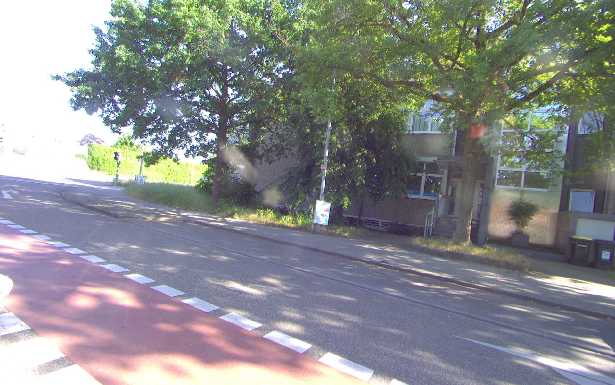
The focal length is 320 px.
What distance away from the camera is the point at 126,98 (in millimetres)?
14949

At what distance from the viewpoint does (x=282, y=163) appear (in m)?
24.2

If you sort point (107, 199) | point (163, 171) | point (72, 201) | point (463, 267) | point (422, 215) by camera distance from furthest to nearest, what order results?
point (163, 171), point (422, 215), point (107, 199), point (72, 201), point (463, 267)

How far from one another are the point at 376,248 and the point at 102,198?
1430cm

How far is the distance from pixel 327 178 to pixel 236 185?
6.61 metres

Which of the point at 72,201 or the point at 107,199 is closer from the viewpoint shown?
the point at 72,201

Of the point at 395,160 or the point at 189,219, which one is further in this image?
the point at 395,160

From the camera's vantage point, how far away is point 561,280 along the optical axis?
8471 millimetres

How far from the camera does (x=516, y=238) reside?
14.3 meters

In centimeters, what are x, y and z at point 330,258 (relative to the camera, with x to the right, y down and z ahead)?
(58, 148, 843)

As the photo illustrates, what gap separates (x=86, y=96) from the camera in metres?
13.4

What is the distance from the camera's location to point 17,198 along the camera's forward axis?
42.9 feet

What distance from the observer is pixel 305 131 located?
12.6 meters

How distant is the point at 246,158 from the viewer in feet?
75.8

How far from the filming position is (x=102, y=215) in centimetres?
1163

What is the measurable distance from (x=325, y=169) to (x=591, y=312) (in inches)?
329

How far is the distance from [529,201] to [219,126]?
15.4 meters

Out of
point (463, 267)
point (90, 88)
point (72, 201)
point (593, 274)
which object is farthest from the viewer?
point (72, 201)

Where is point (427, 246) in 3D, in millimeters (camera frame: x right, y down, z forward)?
(3958, 1450, 10543)

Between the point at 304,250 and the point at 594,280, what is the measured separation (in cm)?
840

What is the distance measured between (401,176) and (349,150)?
3.04 m

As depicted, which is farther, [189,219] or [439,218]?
[439,218]

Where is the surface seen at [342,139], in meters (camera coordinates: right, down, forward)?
(1.52, -2.68, 14.28)
